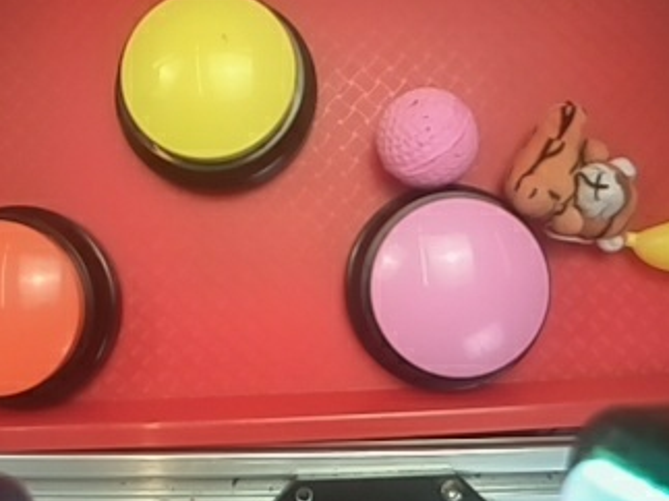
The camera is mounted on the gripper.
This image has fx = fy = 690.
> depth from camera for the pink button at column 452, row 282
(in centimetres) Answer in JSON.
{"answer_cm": 26.8}
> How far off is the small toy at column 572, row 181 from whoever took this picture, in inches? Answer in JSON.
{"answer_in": 10.9}
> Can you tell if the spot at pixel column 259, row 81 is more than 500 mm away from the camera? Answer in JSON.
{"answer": false}
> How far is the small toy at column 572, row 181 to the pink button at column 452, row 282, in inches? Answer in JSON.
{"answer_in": 2.6}
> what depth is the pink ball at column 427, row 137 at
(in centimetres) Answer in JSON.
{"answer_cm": 27.0}
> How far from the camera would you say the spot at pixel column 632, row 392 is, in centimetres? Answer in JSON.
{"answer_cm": 28.8}
